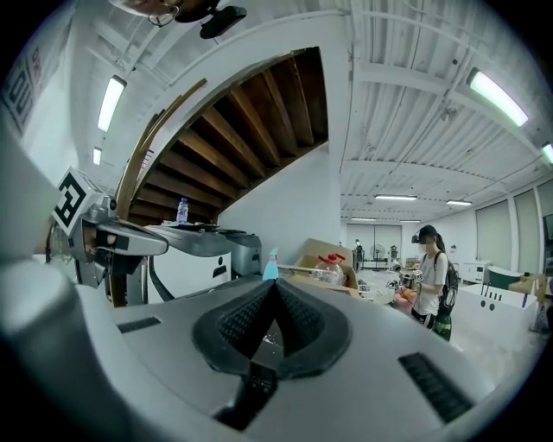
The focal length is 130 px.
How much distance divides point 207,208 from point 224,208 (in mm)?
322

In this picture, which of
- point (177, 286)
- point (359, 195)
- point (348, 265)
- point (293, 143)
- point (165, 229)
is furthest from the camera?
point (359, 195)

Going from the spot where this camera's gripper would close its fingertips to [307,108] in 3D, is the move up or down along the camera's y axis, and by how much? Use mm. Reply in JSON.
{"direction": "up", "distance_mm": 1184}

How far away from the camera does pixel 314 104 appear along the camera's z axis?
114.8 centimetres

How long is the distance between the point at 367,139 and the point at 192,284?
2529mm

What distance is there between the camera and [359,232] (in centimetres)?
524.3

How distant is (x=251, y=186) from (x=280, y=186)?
16.69 inches

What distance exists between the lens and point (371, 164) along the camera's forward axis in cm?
205.6

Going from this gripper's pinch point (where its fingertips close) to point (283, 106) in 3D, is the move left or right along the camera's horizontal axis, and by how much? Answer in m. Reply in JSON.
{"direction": "right", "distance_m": 0.076}

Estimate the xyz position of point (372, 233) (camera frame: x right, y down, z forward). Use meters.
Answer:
(4.287, 0.725, 5.092)

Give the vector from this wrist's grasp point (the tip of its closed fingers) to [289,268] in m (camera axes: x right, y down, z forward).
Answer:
(0.096, 0.326, 0.831)

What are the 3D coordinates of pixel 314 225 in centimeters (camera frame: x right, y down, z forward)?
(49.6, 11.3, 171.8)

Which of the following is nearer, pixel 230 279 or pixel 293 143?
pixel 230 279

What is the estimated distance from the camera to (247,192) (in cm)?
190.6

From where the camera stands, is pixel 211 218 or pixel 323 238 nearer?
pixel 323 238

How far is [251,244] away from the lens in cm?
132.6

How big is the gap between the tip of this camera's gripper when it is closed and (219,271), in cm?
76.7

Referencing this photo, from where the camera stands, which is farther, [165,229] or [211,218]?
[211,218]

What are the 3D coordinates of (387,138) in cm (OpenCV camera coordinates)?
(162.7, -116.4, 141.3)

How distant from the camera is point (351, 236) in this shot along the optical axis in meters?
5.348

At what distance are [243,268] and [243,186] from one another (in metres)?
1.145

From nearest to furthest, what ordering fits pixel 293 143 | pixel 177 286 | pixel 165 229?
pixel 177 286, pixel 165 229, pixel 293 143

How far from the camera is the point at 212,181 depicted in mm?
1498

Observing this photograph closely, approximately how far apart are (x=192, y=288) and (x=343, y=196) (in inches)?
169.55

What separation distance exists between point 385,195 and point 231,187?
11.378ft

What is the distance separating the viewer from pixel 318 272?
91.5cm

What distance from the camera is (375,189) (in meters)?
3.081
